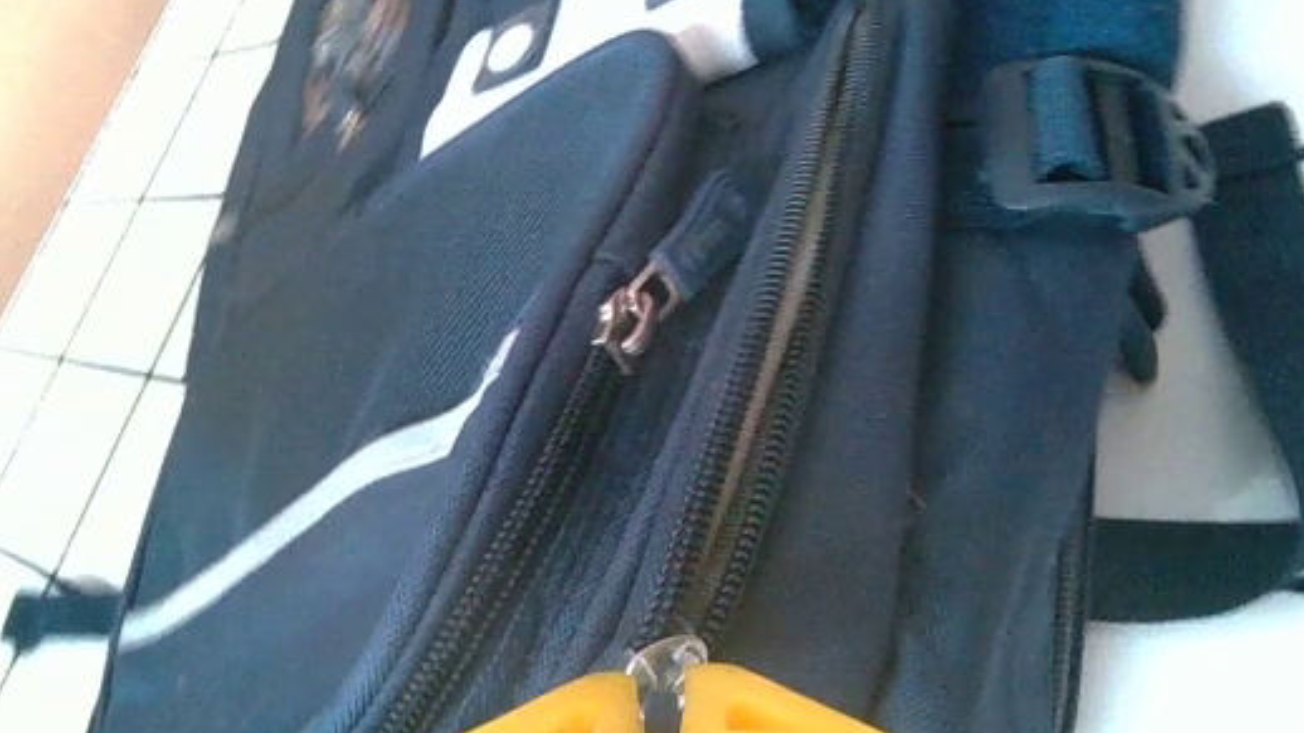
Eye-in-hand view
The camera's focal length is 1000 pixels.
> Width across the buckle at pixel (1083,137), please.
4.1cm
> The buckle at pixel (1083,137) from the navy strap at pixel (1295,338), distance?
7.9cm
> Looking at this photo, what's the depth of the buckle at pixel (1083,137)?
16.9cm
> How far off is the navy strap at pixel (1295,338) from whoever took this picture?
20.6cm
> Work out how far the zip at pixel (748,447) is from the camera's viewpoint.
13.0cm
